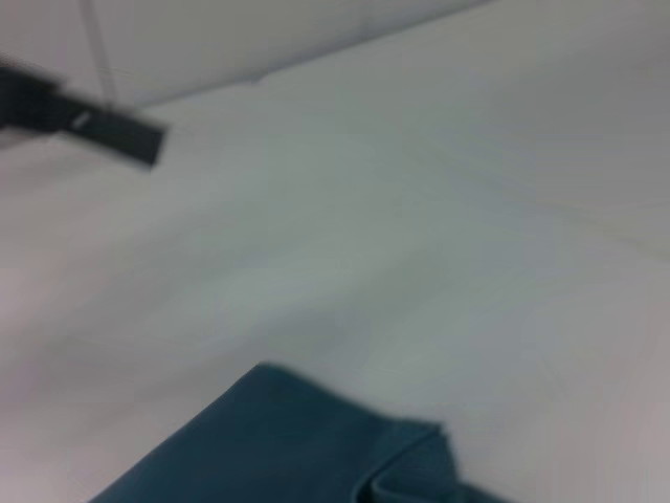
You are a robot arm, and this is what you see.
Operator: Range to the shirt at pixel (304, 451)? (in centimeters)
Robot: About 31.1 centimeters.
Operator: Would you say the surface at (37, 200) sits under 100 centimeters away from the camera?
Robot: Yep.
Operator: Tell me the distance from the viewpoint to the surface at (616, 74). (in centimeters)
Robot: About 72.5 centimeters.
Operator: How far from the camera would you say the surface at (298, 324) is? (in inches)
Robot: About 15.7 inches.
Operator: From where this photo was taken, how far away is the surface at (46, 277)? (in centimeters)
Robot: About 48.6 centimeters.
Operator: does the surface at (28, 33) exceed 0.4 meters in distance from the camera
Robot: Yep.
